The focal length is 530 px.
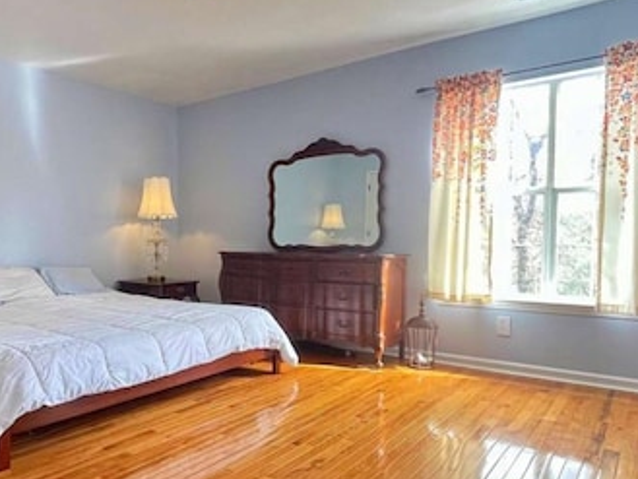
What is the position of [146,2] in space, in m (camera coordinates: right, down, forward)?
(-1.10, -1.49, 3.32)

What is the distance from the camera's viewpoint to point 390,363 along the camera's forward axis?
4.34 meters

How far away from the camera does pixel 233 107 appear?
5.49m

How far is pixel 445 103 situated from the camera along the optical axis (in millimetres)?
4331

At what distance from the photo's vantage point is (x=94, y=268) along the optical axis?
4.94 metres

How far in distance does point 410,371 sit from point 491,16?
2594 mm

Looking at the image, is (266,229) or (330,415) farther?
(266,229)

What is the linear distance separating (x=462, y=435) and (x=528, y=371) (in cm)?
148

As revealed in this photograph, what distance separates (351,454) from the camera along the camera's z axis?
2.48 meters

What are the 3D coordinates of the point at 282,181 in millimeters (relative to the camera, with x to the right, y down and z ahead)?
(-383, -556, 5190)

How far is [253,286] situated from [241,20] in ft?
7.27

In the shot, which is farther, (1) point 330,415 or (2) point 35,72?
(2) point 35,72

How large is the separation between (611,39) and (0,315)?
4388 mm

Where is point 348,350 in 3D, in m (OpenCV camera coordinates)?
(0.23, 0.97, 4.69)

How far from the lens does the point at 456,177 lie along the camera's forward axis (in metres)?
4.27

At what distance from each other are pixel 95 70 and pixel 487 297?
12.3 feet

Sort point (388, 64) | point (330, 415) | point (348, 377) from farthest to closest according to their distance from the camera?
point (388, 64), point (348, 377), point (330, 415)

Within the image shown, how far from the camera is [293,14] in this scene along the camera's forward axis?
365 centimetres

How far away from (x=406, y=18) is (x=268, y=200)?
6.95 feet

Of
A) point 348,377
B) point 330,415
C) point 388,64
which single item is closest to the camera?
point 330,415

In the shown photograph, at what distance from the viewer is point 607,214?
3782mm

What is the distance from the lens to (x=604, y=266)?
3.80 m

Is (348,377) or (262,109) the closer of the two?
(348,377)
